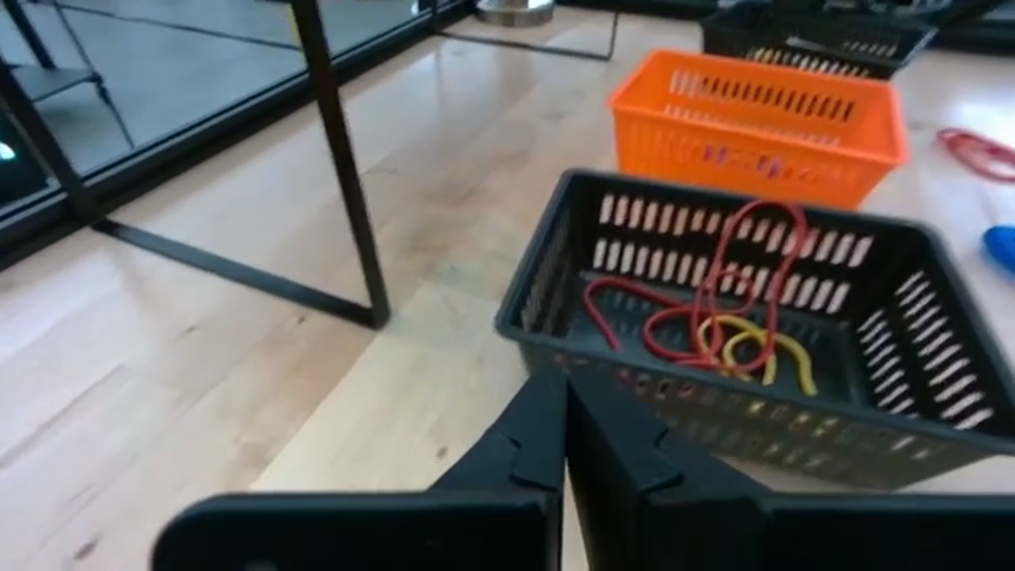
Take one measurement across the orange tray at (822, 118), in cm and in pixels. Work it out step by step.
Actual size ≈ 15.0 cm
Opposite edges: (611, 107), (908, 152)
Size in pixels = √((908 − 611)² + (152 − 107)²) = 300 px
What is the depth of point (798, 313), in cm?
24.4
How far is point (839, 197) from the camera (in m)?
0.27
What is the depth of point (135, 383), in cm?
22.1
